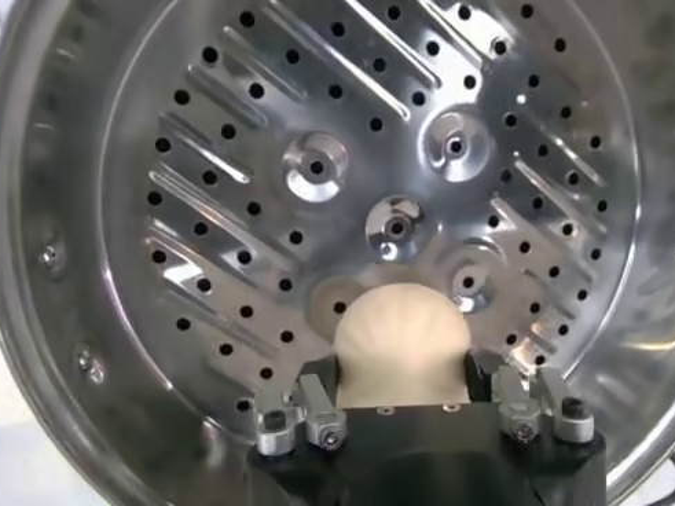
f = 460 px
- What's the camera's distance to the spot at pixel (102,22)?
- Around 16.5 cm
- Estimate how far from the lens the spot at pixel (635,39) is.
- Around 19.9 cm
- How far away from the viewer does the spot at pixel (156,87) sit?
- Around 20.8 cm
